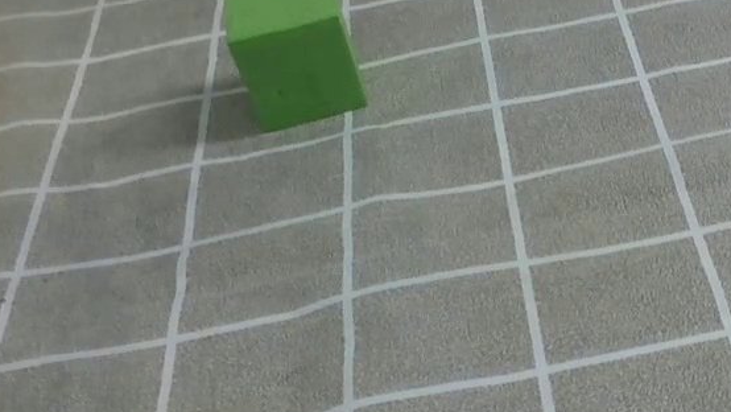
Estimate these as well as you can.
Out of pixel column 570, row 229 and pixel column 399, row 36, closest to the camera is pixel column 570, row 229.
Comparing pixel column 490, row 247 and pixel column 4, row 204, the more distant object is pixel column 4, row 204.
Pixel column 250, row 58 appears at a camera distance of 38.7 cm.
